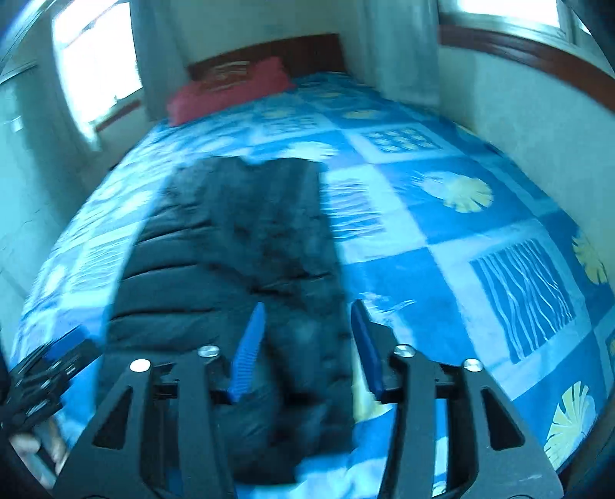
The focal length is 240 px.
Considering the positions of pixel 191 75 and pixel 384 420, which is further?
pixel 191 75

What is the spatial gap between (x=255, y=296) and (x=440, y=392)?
0.769ft

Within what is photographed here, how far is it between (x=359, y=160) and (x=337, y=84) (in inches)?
41.91

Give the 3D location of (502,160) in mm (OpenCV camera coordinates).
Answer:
(476, -216, 405)

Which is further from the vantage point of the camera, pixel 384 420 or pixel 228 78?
pixel 228 78

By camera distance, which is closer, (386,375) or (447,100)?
(386,375)

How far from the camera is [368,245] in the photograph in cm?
31.1

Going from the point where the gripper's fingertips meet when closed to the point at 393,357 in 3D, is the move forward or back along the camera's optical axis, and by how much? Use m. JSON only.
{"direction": "back", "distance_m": 0.058}

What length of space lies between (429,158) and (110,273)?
0.72 metres

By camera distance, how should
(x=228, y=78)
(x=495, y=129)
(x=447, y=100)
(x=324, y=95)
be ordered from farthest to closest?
(x=228, y=78)
(x=324, y=95)
(x=447, y=100)
(x=495, y=129)

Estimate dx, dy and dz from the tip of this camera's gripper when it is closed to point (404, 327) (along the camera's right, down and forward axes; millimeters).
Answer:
(101, 48, 100)

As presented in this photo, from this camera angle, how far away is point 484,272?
0.24 meters

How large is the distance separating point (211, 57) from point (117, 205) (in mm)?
1460

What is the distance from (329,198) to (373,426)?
33.6 cm

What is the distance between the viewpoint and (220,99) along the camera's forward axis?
3.807 feet

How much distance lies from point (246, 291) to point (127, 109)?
7.394 feet

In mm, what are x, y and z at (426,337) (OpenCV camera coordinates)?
(125, 94, 216)

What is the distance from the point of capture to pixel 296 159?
0.48m

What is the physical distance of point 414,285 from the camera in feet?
0.85

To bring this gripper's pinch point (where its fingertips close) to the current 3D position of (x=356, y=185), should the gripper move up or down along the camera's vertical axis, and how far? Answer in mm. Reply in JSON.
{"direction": "up", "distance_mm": 148}

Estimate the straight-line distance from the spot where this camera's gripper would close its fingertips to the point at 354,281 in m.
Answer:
0.16

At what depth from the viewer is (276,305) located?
25.8 cm

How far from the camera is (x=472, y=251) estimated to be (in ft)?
0.89

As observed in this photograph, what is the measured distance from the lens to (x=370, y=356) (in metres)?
0.08

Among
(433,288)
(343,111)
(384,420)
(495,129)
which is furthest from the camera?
(343,111)

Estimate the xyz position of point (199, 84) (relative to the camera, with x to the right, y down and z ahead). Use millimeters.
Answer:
(-737, -1114, 1198)

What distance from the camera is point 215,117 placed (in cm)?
105.5
